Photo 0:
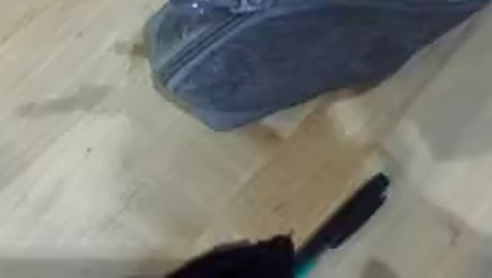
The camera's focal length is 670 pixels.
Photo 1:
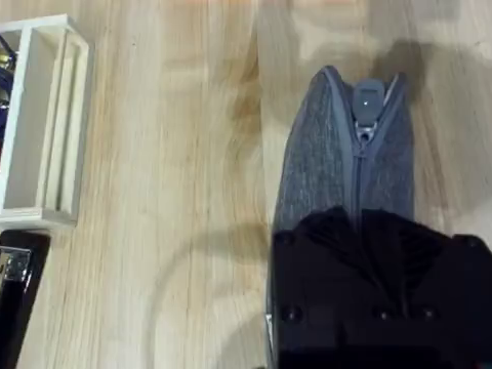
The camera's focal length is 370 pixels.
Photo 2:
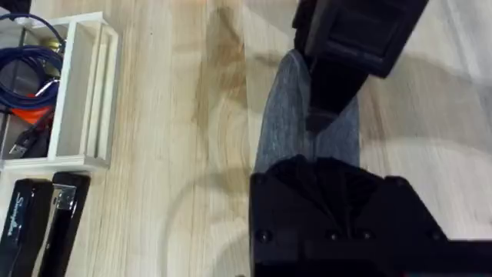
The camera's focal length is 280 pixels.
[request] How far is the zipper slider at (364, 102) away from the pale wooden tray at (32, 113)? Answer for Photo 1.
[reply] 27.9 cm
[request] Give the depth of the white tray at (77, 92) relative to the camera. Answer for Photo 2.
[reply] 32.5 cm
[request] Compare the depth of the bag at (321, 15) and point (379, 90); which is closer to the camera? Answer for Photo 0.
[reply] the bag at (321, 15)
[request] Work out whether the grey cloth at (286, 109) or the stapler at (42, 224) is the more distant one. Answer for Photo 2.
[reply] the stapler
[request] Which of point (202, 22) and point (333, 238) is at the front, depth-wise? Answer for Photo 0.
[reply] point (202, 22)
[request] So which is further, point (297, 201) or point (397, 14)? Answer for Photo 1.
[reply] point (397, 14)
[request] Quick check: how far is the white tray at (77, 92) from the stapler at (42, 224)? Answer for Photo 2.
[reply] 14.7 cm
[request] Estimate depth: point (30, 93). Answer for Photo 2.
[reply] 33.3 cm
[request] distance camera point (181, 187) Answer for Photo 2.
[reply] 30.2 cm
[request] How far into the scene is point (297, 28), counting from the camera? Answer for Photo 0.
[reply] 33.7 cm
